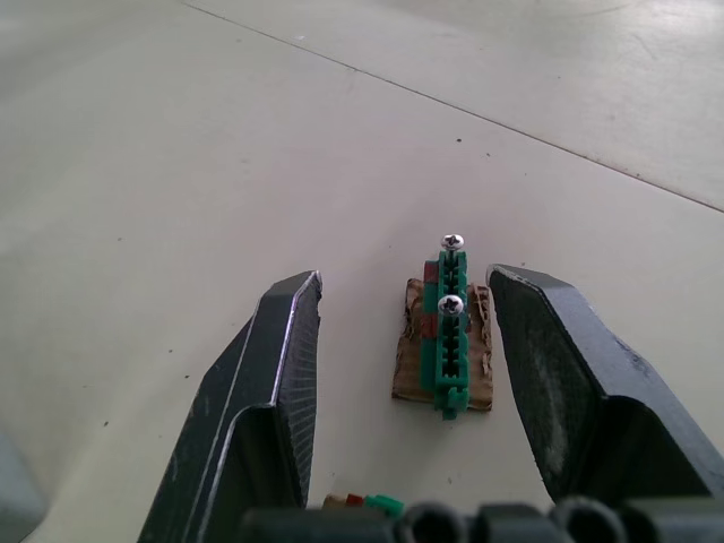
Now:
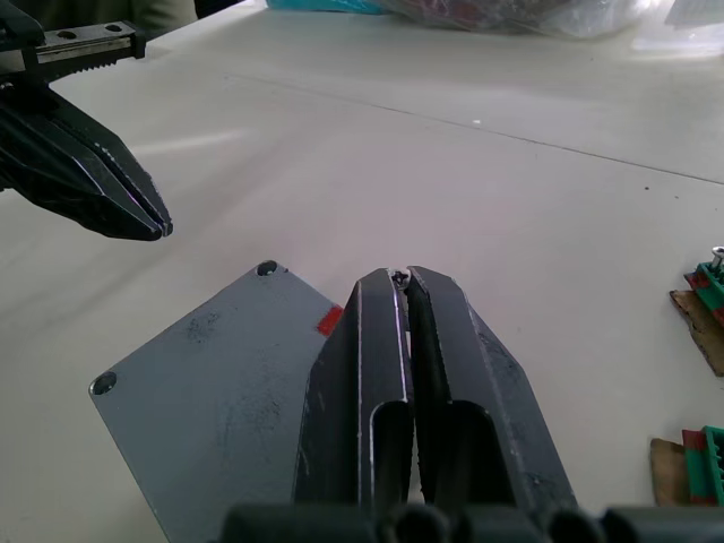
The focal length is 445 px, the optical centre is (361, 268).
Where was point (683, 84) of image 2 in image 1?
[549, 17]
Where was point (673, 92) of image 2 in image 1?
[535, 25]
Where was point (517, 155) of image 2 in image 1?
[328, 83]
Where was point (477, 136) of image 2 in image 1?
[294, 55]
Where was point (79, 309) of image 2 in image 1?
out of view
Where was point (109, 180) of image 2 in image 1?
out of view
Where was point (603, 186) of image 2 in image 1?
[408, 132]
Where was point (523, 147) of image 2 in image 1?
[339, 74]
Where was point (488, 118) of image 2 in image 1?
[316, 33]
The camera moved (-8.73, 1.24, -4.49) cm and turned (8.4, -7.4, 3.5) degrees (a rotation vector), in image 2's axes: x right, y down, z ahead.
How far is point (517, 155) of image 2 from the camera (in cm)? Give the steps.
Same point in image 1: (328, 83)
Lens distortion: small
Corrected for the turn = (328, 83) rotated by (-8.4, 7.4, -3.5) degrees = (377, 157)
Disparity in x = 377 - 517 = -140 px
Pixels from centre = 377 - 361 = 16 px
Depth = (focal length * move right - pixels from centre * move ahead) / disparity = (445 * (-8.73) - 16 * (-4.49)) / (-140) = (-3884.85 - (-71.84)) / (-140) = -3813.01 / (-140) = 27.2 cm
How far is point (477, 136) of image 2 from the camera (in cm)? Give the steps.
Same point in image 1: (294, 55)
Lens distortion: small
Corrected for the turn = (294, 55) rotated by (-8.4, 7.4, -3.5) degrees = (344, 135)
Disparity in x = 344 - 477 = -133 px
Pixels from centre = 344 - 361 = -17 px
Depth = (focal length * move right - pixels from centre * move ahead) / disparity = (445 * (-8.73) - (-17) * (-4.49)) / (-133) = (-3884.85 - 76.33) / (-133) = -3961.18 / (-133) = 29.8 cm
